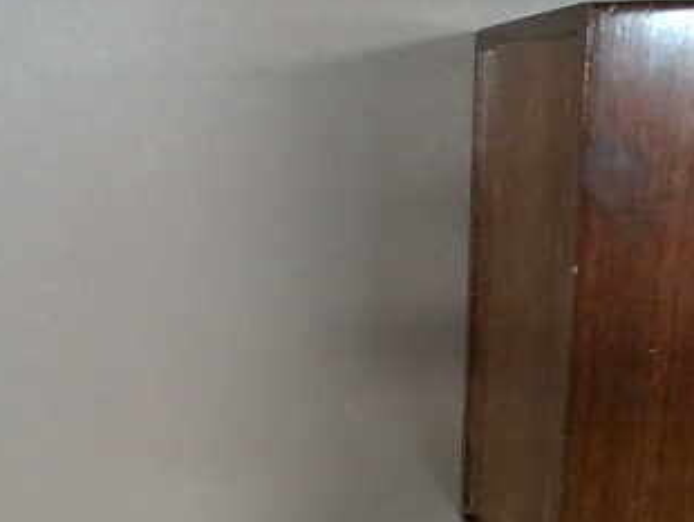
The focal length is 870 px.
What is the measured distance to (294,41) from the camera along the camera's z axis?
573 millimetres

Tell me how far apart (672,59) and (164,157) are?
1.070 feet

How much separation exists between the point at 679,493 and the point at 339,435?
0.857ft

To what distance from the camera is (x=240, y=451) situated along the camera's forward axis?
0.625 m

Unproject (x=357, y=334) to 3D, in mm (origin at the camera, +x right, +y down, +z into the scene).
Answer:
(5, 52, 615)

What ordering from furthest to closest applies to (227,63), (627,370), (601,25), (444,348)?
(444,348) → (227,63) → (627,370) → (601,25)

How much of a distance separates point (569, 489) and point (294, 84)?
1.011 feet

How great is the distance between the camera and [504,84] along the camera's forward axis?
52.3 cm

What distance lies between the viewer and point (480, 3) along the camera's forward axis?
57.7cm

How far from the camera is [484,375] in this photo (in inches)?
22.60

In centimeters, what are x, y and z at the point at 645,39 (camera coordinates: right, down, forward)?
(12.3, -9.2, 38.1)

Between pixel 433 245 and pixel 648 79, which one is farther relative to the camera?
pixel 433 245

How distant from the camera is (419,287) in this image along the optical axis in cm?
61.1

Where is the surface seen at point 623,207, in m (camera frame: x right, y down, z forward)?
(0.119, -0.023, 0.395)

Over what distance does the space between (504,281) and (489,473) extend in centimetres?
13.2

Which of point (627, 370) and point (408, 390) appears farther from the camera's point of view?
point (408, 390)

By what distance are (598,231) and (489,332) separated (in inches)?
6.84

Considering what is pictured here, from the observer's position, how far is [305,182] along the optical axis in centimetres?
59.1

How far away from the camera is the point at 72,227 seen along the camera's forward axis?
585mm

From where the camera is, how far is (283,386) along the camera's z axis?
61.8 centimetres

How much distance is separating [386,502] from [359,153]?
0.840 ft

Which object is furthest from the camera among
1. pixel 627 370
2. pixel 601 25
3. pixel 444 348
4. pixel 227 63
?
pixel 444 348

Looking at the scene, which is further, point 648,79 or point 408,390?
point 408,390
